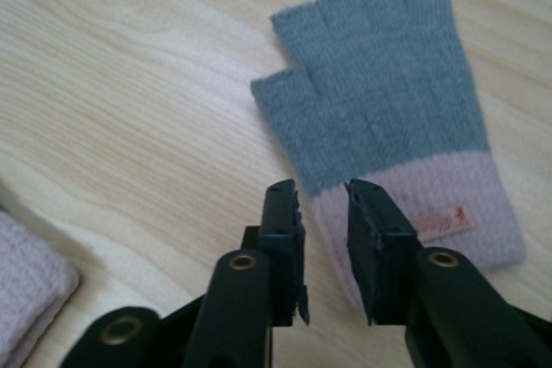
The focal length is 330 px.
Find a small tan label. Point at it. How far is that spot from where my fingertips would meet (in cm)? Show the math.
Where the fingertips would meet: at (320, 203), depth ≈ 11.2 cm
Small tan label: at (451, 221), depth ≈ 13.9 cm
Ahead = object depth - fingertip depth = 13.9 - 11.2 = 2.7 cm
Right of the fingertips ≈ 5.7 cm
Down from the fingertips ≈ 0.9 cm
Distance = √(ahead² + right² + down²) = √(2.7² + 5.7² + 0.9²) = 6.4 cm
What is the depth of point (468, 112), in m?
0.162
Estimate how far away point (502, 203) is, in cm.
15.0
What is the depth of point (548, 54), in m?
0.171
